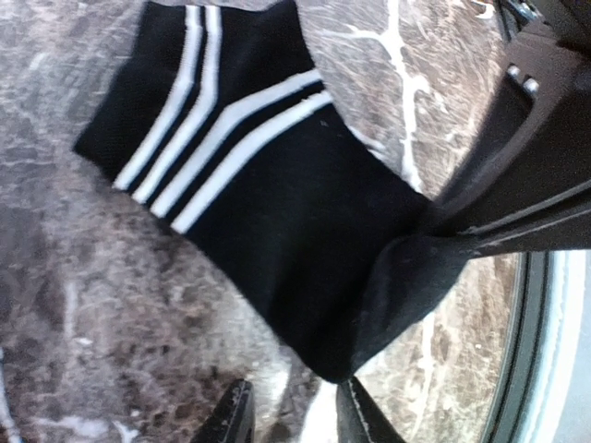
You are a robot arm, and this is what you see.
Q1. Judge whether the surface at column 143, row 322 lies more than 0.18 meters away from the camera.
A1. no

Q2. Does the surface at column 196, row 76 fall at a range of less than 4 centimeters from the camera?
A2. no

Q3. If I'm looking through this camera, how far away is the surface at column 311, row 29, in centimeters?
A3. 12.6 centimeters

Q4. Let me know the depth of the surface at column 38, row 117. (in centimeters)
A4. 8.4 centimeters

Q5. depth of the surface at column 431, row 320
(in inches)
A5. 4.9 inches

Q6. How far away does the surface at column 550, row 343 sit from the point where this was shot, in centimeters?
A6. 15.9 centimeters

